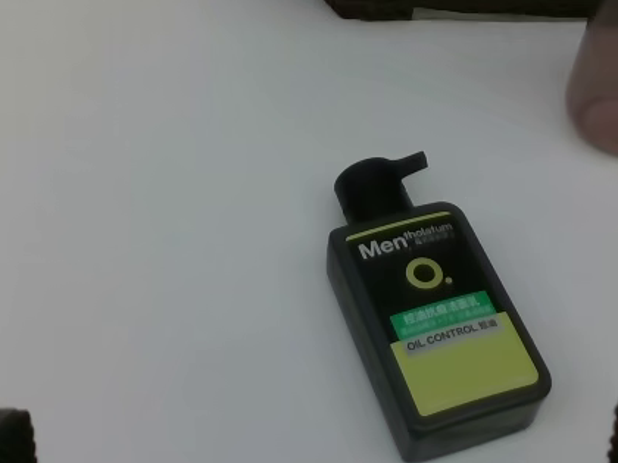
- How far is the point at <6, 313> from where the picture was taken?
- ~42.2 cm.
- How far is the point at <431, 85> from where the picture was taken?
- ~51.7 cm.
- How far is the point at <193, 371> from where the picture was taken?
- ~40.6 cm.
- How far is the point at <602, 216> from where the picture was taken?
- ~46.3 cm.
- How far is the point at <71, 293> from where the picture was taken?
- ~42.9 cm.
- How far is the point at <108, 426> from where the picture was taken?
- ~39.0 cm.
